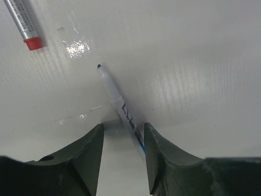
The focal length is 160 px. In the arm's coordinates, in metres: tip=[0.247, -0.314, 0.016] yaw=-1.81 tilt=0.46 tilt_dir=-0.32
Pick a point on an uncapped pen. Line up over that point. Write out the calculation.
Uncapped pen: at (118, 100)
Spot straight below the gripper: (123, 125)
Offset right in the image ~ -0.004 m
Offset up in the image ~ 0.026 m
Image right, in the arm's axes = (cos(yaw), sin(yaw)) = (cos(-1.81), sin(-1.81)) = (-0.237, -0.972)
Image up, in the arm's axes = (-sin(yaw), cos(yaw)) = (0.972, -0.237)
Move = offset right * image right + offset up * image up = -0.004 * (-0.237, -0.972) + 0.026 * (0.972, -0.237) = (0.026, -0.002) m
Goal = tip + move = (0.247, -0.314) + (0.026, -0.002) = (0.273, -0.316) m
Length of the move = sqrt(0.026**2 + (-0.002)**2) = 0.026 m
Lined up before the move (within 0.02 m)? 0.026 >= 0.02, so no
